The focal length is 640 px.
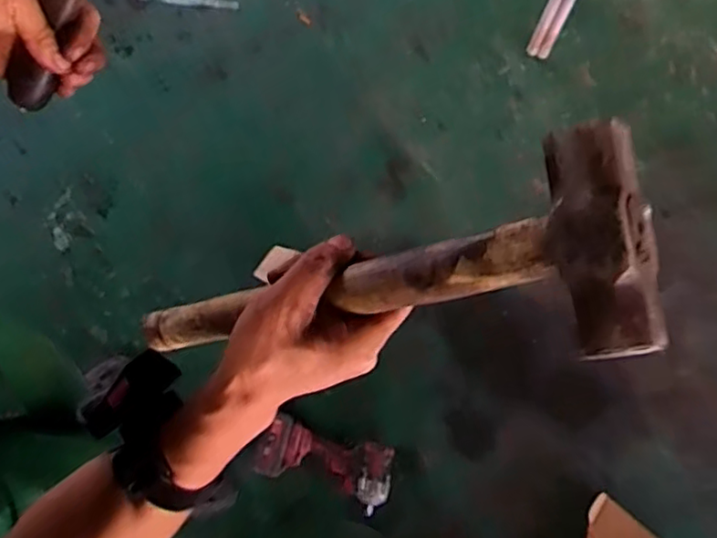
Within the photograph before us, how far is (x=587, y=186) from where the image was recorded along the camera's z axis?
27.8 centimetres

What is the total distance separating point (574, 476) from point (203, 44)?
1256 millimetres

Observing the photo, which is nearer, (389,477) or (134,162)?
(389,477)

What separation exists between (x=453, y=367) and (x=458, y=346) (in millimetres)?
48

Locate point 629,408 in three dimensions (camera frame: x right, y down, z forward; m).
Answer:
(0.549, 0.283, 1.286)

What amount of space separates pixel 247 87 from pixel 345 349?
120.8 centimetres

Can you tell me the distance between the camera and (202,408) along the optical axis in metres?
0.394

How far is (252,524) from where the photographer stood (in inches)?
48.88

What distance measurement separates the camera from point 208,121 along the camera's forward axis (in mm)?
1441

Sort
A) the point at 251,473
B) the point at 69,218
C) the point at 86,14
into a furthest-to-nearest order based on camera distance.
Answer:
1. the point at 69,218
2. the point at 251,473
3. the point at 86,14

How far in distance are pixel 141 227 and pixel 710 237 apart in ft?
4.182

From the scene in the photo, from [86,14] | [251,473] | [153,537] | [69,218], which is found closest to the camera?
[153,537]

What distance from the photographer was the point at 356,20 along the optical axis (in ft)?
5.388

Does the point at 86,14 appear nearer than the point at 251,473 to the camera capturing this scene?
Yes

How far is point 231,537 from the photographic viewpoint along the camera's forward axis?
1242 mm

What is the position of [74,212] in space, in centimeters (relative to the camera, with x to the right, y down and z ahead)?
(-62.1, -12.5, 139.0)

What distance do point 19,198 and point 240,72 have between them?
559mm

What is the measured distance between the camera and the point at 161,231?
4.610 feet

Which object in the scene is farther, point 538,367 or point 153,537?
point 538,367

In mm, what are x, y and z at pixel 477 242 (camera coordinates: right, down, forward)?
(60, -14, 322)

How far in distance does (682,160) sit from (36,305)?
1482 millimetres

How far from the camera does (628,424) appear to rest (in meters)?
1.273

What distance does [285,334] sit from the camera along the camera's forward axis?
36.9cm
